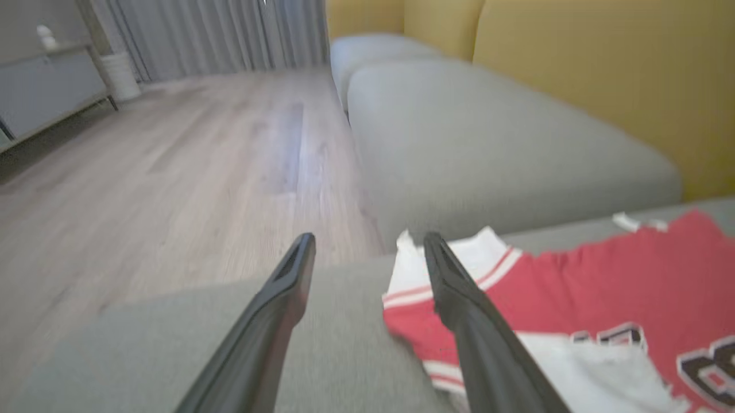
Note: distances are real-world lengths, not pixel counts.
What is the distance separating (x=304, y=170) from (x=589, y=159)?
1.008 meters

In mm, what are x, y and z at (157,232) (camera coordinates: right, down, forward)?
(-717, 50, 946)

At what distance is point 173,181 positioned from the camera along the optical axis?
1218 millimetres

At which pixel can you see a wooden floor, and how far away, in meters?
[173,143], 1.548 meters

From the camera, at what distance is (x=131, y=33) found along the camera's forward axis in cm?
263.0

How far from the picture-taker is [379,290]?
0.284 metres

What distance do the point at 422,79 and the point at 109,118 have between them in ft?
7.620

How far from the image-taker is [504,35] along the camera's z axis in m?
1.077

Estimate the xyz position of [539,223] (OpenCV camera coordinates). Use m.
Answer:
(0.290, 0.010, 0.466)

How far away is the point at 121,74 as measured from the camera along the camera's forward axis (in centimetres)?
221.9

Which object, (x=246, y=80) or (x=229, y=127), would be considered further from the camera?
(x=246, y=80)

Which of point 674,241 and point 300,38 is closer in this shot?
point 674,241

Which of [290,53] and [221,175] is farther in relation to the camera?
[290,53]

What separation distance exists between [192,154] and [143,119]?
3.030ft

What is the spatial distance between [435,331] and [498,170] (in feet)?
1.204

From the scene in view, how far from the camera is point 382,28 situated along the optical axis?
2.217 m

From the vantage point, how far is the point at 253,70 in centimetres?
301.0

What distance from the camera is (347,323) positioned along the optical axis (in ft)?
0.828
